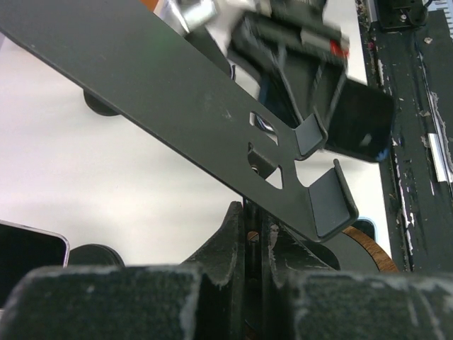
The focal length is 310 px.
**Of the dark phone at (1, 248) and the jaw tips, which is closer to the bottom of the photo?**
The dark phone at (1, 248).

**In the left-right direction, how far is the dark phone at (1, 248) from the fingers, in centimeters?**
21.5 cm left.

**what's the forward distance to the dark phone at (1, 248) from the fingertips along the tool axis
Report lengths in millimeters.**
Approximately 33 mm.

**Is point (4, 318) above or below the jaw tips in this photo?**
Below.

